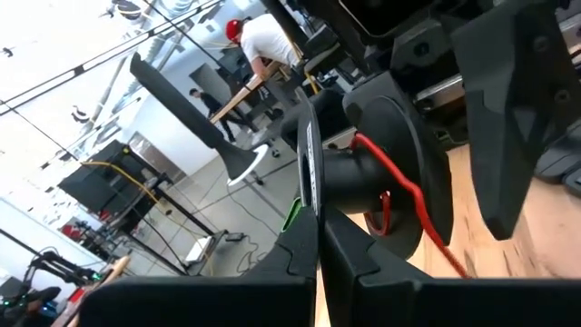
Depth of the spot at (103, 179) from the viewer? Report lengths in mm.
2332 mm

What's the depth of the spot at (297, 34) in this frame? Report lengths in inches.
37.7 in

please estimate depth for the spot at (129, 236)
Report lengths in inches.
103.9 in

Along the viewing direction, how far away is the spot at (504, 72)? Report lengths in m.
0.099 m

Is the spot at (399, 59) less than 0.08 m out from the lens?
No

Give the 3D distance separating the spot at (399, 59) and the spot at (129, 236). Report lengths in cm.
300.7 cm

